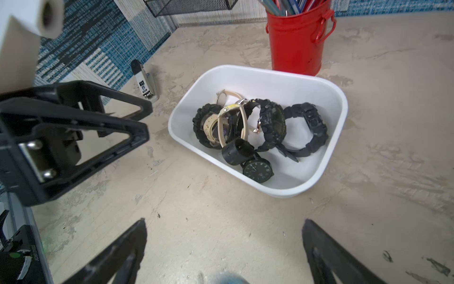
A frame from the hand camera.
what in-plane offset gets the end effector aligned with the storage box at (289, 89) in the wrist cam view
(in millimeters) right by 102; up by 42
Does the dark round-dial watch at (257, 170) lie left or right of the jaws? right
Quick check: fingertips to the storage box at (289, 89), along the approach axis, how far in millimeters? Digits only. 201
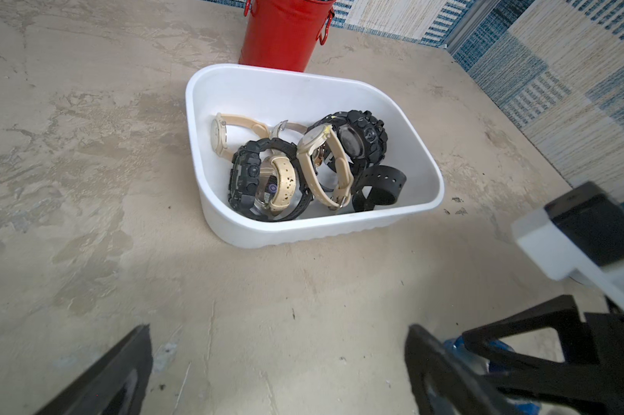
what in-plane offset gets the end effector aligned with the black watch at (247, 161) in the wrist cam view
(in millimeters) left by 26; up by 13
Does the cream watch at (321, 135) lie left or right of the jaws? right
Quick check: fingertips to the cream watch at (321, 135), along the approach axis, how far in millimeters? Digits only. 160
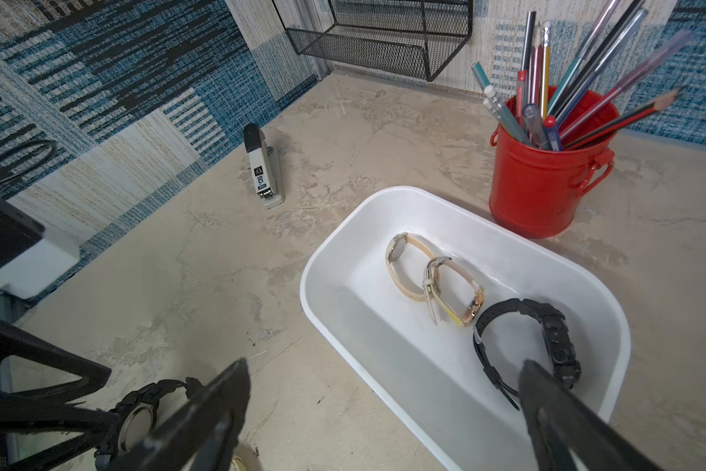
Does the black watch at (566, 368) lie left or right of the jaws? right
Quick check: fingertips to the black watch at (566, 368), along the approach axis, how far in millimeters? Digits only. 74
